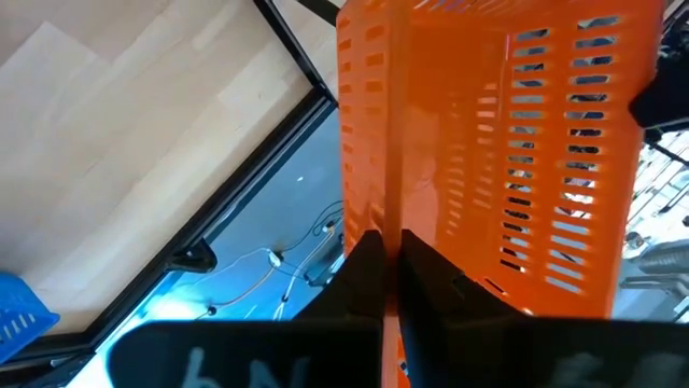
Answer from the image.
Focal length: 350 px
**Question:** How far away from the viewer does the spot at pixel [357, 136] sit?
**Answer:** 11.9 centimeters, roughly.

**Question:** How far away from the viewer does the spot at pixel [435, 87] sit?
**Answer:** 17.7 centimeters, roughly.

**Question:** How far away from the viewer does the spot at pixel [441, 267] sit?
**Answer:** 7.8 centimeters, roughly.

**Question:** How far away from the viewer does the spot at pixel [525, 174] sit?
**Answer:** 18.5 centimeters, roughly.

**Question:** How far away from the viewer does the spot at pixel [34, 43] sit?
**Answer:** 23.3 centimeters, roughly.

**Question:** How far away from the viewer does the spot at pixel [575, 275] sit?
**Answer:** 17.5 centimeters, roughly.

